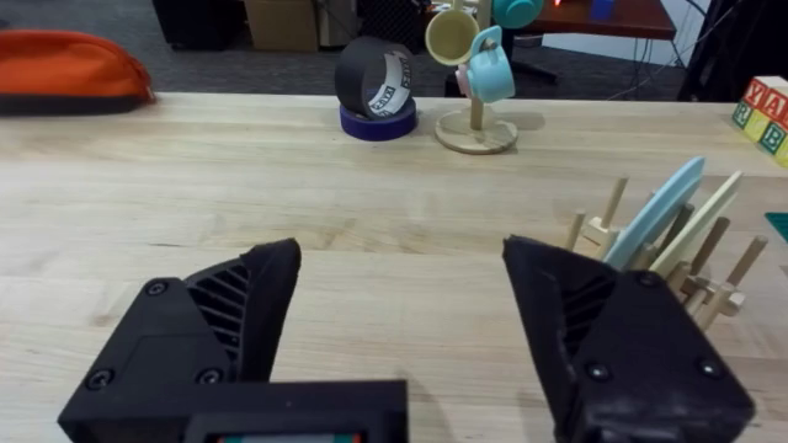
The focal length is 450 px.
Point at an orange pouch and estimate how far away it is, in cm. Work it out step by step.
Location: (69, 74)
Opposite edges: (76, 32), (76, 113)
Span in pixels = 113 - 32 = 81 px
Actual span ≈ 10.5 cm
Distance from the camera = focal length · actual span / span in pixels = 450 · 10.5 / 81 = 58.3 cm
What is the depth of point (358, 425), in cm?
9.0
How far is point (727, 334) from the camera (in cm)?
33.4
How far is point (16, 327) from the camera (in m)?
0.34
